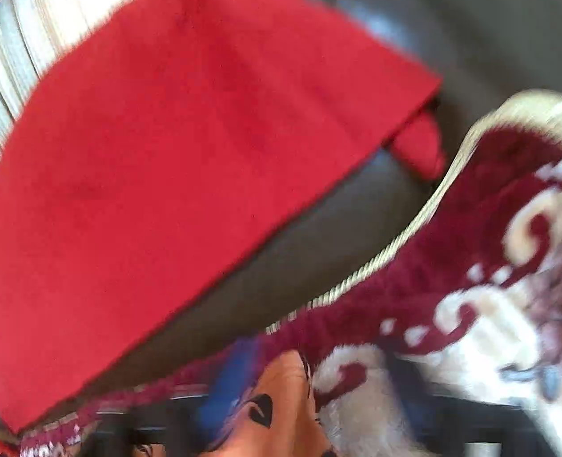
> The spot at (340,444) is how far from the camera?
117 mm
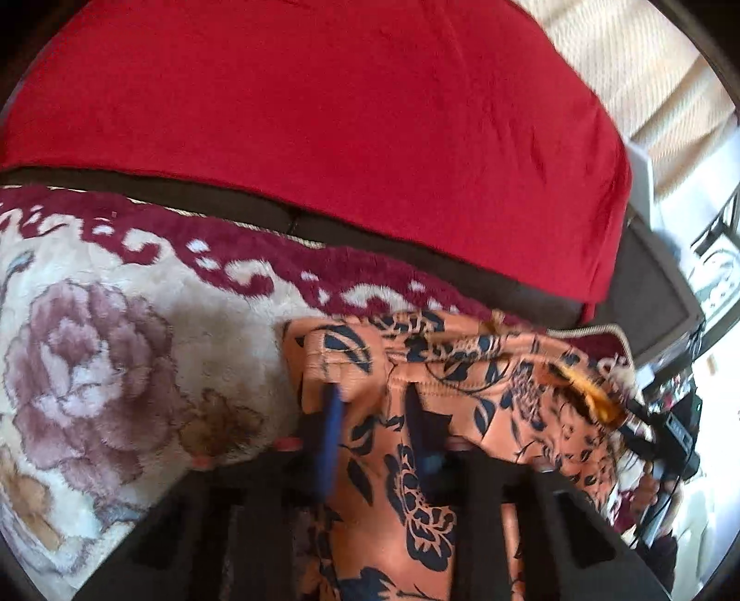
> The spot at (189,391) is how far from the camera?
130 mm
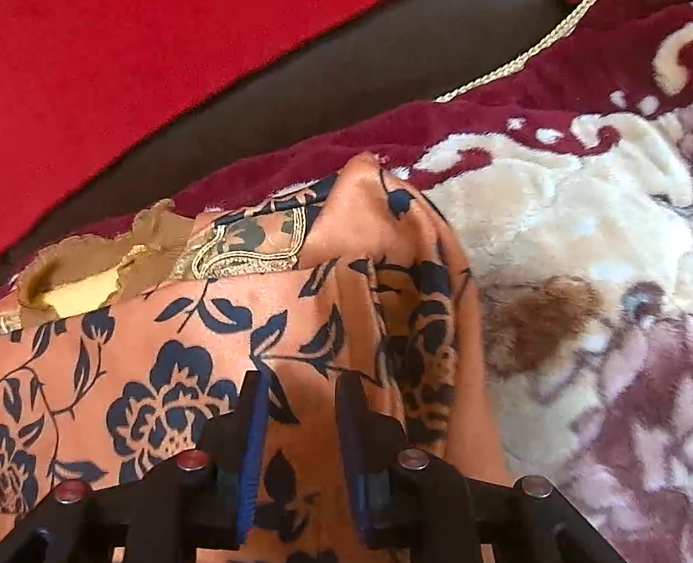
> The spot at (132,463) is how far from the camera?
151 mm
